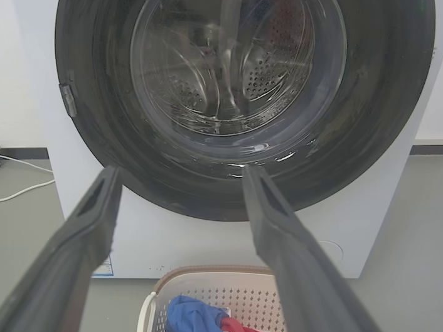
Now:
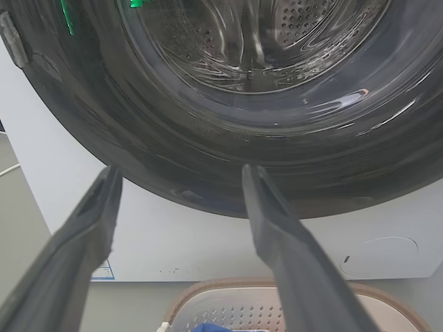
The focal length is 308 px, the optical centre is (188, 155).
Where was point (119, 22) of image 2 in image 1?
[133, 92]
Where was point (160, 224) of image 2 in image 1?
[153, 228]
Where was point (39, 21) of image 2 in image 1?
[87, 92]
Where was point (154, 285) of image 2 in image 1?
[145, 282]
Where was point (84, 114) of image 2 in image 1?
[108, 147]
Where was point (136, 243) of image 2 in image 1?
[133, 243]
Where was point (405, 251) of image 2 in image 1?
[334, 254]
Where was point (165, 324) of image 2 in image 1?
[153, 293]
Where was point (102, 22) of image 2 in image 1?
[123, 93]
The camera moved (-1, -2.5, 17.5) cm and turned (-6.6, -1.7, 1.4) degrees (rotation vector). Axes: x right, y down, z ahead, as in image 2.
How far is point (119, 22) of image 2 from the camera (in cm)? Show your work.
In image 1: (133, 92)
Lens distortion: small
Without the rotation = (133, 92) rotated by (6.6, 1.7, -1.4) degrees = (139, 56)
Shift in y = 56 - 22 = 34 px
Pixels from centre = 56 - 155 = -99 px
Depth = (focal length · move down - pixels from centre · move ahead) / shift = (308 · (-2.5) - (-99) · 17.5) / 34 = (-770 - (-1732.5)) / 34 = 962.5 / 34 = 28.3 cm
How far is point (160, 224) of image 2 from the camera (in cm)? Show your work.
In image 1: (153, 228)
Lens distortion: small
Without the rotation = (153, 228) rotated by (6.6, 1.7, -1.4) degrees = (164, 192)
Shift in y = 192 - 224 = -32 px
Pixels from centre = 192 - 155 = 37 px
Depth = (focal length · move down - pixels from centre · move ahead) / shift = (308 · (-2.5) - 37 · 17.5) / (-32) = (-770 - 647.5) / (-32) = -1417.5 / (-32) = 44.3 cm
